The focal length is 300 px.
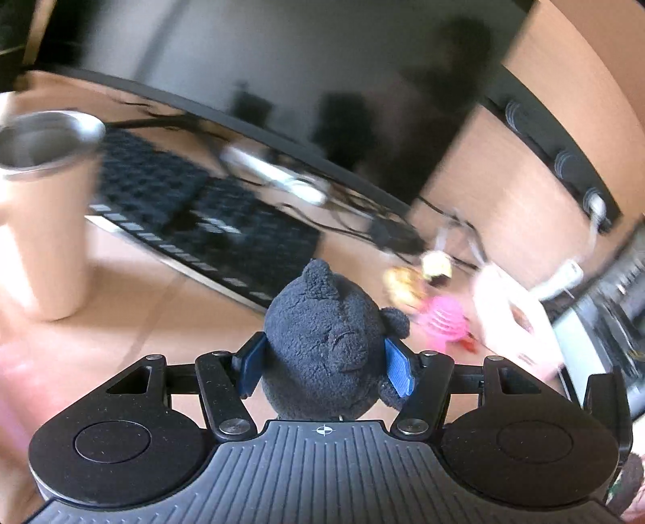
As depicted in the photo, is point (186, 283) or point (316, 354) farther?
point (186, 283)

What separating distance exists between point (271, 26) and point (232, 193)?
0.727ft

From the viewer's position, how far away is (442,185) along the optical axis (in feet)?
1.676

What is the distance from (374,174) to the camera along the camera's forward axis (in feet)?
1.234

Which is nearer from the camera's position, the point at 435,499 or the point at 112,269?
the point at 435,499

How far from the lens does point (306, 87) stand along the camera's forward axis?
0.325 meters

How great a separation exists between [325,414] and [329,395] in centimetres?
1.1

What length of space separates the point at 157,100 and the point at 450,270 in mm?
535

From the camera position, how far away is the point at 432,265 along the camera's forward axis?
0.489 meters

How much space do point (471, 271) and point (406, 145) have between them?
38.0 cm

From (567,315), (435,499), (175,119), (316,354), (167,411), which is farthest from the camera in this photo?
(567,315)

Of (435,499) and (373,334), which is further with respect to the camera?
(373,334)

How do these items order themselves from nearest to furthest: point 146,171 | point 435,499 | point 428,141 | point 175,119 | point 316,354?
point 435,499
point 316,354
point 146,171
point 428,141
point 175,119

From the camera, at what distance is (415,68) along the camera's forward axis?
11.91 inches

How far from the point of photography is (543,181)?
469 millimetres

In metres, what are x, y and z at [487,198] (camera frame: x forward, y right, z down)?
(0.513, 0.320, -0.130)

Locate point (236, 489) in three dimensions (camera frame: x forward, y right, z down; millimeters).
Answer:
(41, -16, 41)

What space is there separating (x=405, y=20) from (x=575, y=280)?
2.162ft

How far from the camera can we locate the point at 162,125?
0.414 m

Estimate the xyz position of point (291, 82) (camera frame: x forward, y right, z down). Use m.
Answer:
(0.322, -0.039, -0.227)

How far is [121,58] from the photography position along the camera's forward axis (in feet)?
0.944

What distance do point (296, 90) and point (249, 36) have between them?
0.329ft

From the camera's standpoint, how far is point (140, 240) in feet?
0.828
